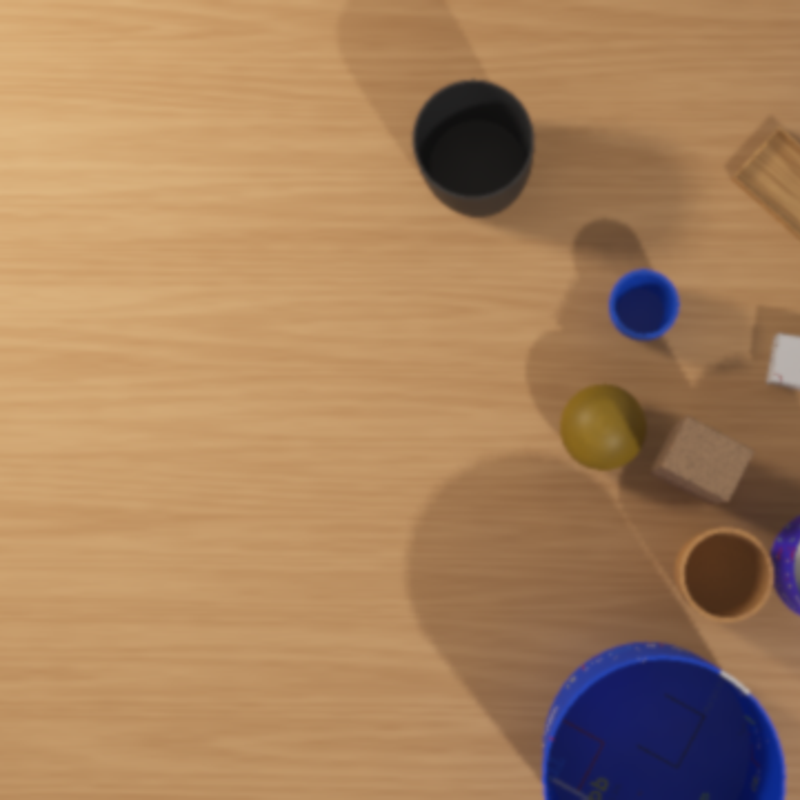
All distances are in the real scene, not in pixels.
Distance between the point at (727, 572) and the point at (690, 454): 12.7 cm
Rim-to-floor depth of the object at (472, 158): 7.6 cm
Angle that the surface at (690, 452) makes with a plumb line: 90°
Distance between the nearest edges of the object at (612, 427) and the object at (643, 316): 3.3 cm
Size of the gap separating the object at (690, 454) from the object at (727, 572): 1.6 cm
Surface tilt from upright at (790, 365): 90°
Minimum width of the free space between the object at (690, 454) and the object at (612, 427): 1.3 cm
